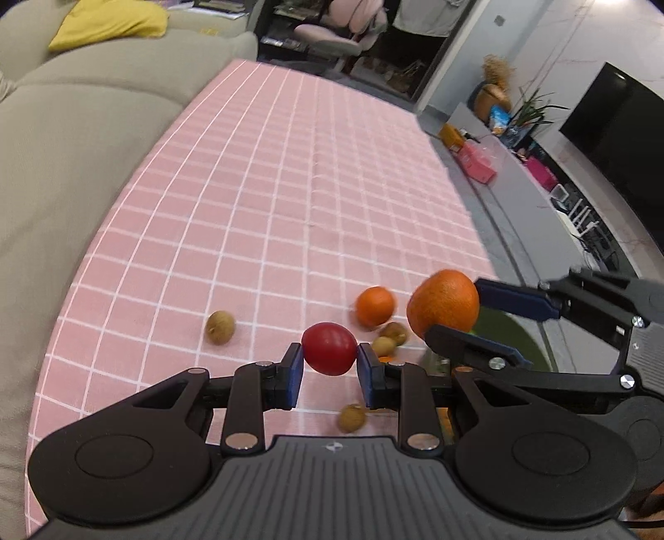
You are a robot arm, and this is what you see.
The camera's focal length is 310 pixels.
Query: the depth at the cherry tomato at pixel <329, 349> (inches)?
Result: about 5.7 inches
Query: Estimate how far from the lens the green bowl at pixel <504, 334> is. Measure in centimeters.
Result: about 31.3 centimeters
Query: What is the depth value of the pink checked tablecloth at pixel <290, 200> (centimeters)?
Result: about 41.0 centimeters
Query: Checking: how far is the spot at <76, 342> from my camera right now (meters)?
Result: about 0.198 meters
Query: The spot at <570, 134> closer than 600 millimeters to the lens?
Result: no
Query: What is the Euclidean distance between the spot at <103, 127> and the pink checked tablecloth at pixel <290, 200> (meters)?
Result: about 0.367 meters
